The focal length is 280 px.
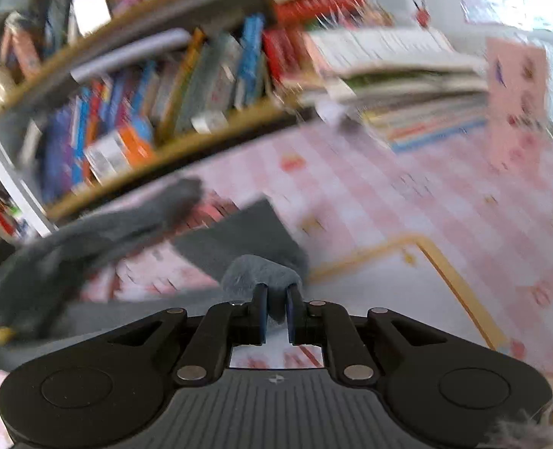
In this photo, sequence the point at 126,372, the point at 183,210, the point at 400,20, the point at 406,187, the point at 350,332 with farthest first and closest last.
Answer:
the point at 400,20
the point at 183,210
the point at 406,187
the point at 350,332
the point at 126,372

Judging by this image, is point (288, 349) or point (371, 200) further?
point (371, 200)

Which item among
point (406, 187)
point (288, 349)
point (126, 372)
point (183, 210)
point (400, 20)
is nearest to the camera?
point (126, 372)

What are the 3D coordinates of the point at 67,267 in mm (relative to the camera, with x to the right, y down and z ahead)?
(-285, 59, 308)

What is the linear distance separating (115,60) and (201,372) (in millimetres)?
496

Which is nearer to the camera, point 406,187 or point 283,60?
point 406,187

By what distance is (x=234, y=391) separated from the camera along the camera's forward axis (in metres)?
0.050

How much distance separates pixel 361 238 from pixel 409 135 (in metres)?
0.189

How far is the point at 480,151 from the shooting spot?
0.305 metres

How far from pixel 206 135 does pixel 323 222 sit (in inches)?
12.76

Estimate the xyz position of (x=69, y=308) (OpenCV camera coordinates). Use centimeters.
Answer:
(-26.7, 10.9, 28.5)

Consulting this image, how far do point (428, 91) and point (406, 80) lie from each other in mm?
35

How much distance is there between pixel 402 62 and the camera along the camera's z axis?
0.297 meters

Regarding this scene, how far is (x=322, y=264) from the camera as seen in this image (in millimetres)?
257

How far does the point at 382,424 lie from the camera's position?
0.040 metres

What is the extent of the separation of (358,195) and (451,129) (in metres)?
0.202

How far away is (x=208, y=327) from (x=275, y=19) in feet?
1.931

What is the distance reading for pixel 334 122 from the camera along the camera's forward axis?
1.271 ft

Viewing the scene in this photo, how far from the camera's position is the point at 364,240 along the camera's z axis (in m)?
0.262

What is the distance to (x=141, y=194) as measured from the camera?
1.628 ft

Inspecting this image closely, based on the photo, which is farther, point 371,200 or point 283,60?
point 283,60

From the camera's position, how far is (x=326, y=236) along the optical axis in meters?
0.281

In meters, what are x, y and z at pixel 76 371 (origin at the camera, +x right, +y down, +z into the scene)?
(-0.046, 0.034, 0.047)
